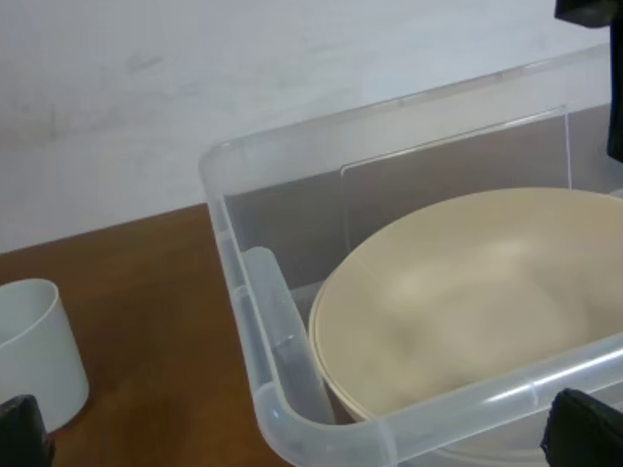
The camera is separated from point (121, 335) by 0.417 meters.
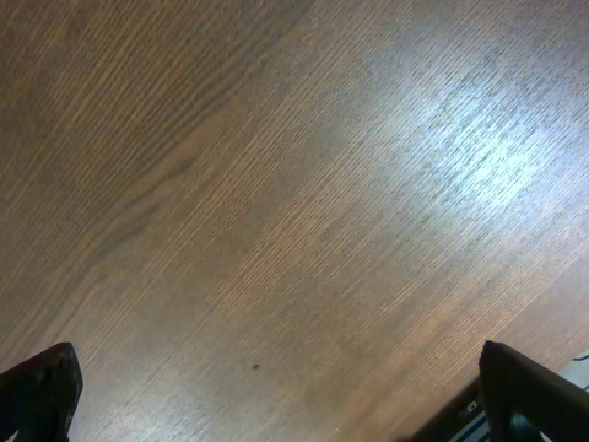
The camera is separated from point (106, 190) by 0.231 meters.
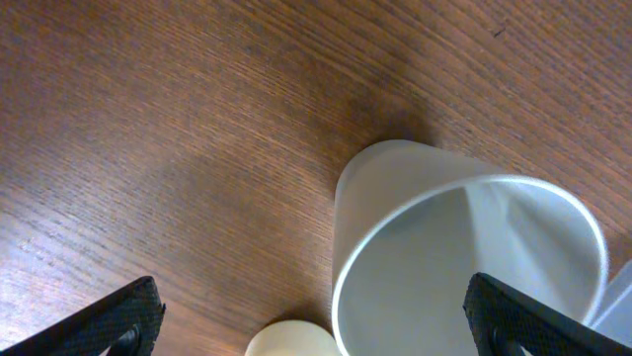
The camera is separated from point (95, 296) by 0.183 meters.
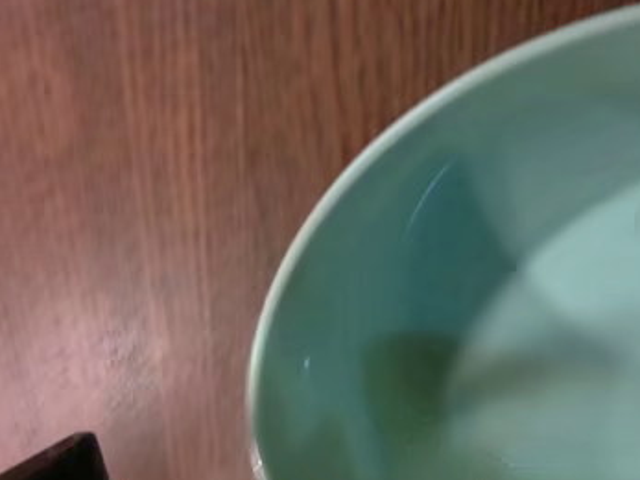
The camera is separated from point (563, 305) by 0.118 meters.
